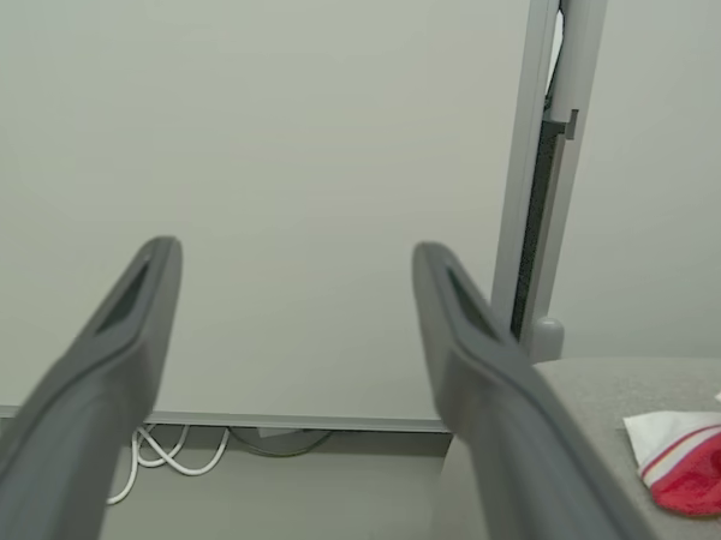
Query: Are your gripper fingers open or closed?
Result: They are open, with a wide gap between them.
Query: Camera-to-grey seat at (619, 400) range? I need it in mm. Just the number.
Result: 434
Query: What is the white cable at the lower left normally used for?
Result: A cable like that normally carries electrical power or data to a device.
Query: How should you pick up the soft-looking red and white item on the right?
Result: Pinch a raised part and lift gently.
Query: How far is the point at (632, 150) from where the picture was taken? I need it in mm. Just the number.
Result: 677
